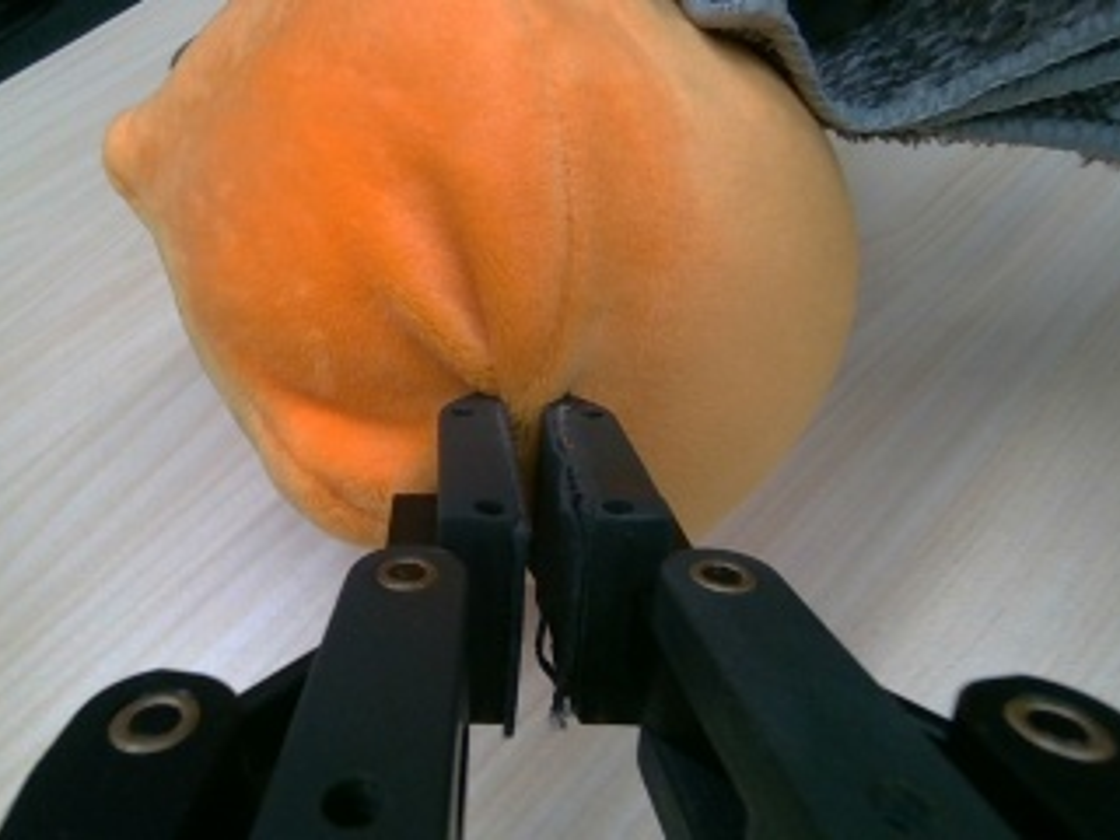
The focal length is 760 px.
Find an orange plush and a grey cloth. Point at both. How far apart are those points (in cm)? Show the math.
Orange plush: at (498, 197), depth ≈ 11.3 cm
Grey cloth: at (1058, 75), depth ≈ 12.7 cm
Difference in the image plane ≈ 9.9 cm
Depth difference = 12.7 − 11.3 = 1.4 cm
Distance = √(difference in the image plane² + depth difference²) = √(9.9² + 1.4²) = 10.0 cm
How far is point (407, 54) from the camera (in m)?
0.115
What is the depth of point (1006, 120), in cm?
13.6
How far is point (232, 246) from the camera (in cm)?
12.6
